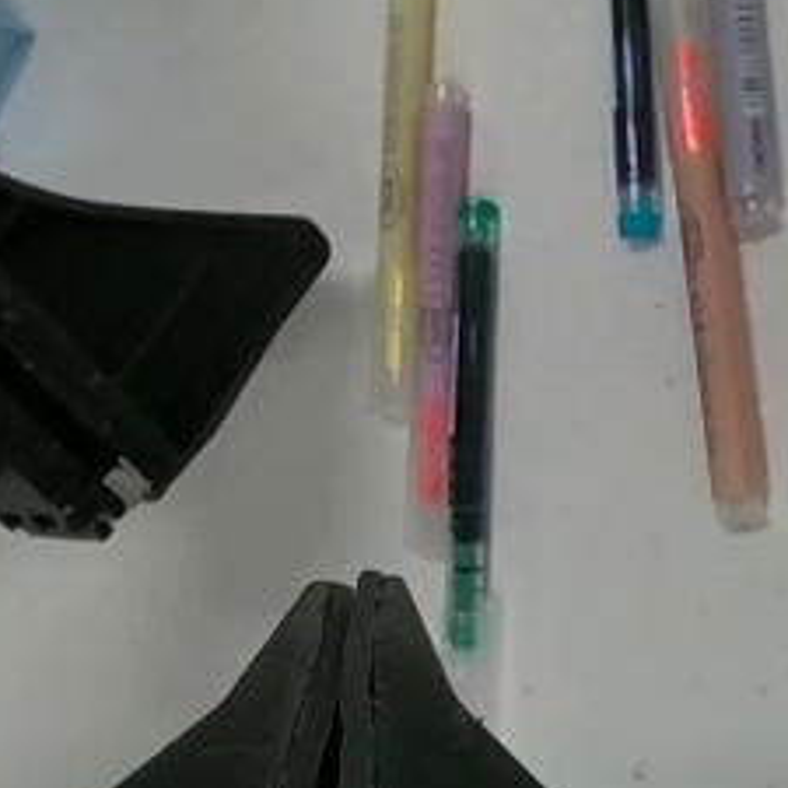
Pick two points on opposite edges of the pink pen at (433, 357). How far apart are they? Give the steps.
Real size ≈ 11.9 cm
Endpoints: (422, 550), (450, 82)
Size in pixels = √((450 - 422)² + (550 - 82)²) = 469 px
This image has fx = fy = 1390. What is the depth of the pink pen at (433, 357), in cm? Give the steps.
Depth = focal length × real size / size in pixels = 1390 × 11.9 / 469 = 35.3 cm
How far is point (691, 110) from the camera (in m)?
0.301
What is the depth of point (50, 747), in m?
0.461
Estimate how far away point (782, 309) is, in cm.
29.5
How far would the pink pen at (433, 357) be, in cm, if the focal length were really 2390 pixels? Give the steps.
Depth = focal length × real size / size in pixels = 2390 × 11.9 / 469 = 60.6 cm
